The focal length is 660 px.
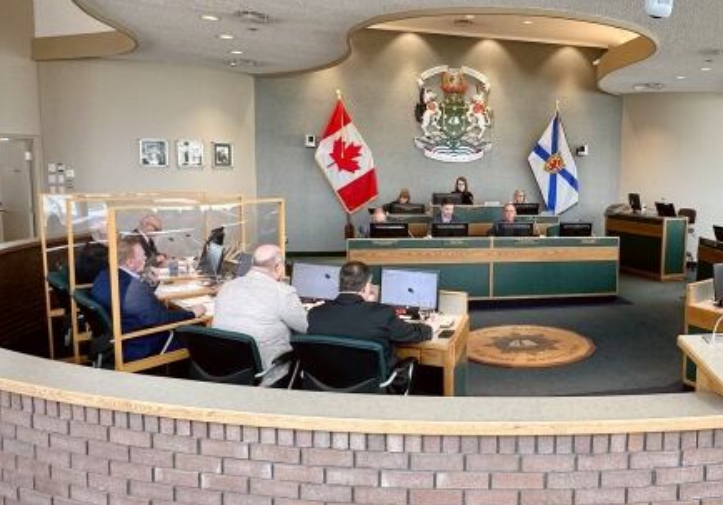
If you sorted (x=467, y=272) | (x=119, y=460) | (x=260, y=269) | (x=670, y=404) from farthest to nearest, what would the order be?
(x=467, y=272)
(x=260, y=269)
(x=119, y=460)
(x=670, y=404)

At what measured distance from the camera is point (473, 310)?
849 cm

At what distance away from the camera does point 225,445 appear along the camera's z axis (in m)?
2.40

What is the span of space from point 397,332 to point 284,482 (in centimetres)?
145

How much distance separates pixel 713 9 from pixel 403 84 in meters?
7.44

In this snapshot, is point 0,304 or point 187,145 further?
point 187,145

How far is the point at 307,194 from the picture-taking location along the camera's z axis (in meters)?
12.8

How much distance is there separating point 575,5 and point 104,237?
16.3 ft

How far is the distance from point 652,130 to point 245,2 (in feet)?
31.4

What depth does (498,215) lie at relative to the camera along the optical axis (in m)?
12.1

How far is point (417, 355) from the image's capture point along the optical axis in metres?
4.29

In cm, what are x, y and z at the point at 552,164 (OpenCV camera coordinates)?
(382, -177, 1272)

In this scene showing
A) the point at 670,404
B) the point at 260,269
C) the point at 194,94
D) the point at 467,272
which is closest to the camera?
the point at 670,404

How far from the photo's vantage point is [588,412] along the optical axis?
213cm

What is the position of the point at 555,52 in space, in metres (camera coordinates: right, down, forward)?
(3.93, -4.04, 12.87)

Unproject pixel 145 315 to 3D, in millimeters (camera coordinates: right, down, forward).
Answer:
(-1405, 424, 4730)

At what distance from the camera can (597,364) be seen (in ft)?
19.7

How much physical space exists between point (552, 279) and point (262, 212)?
5.78 metres

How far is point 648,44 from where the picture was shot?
760cm

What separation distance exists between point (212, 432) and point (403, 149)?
35.7ft

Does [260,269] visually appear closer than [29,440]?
No

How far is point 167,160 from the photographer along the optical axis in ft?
37.1

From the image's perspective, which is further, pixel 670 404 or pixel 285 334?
pixel 285 334
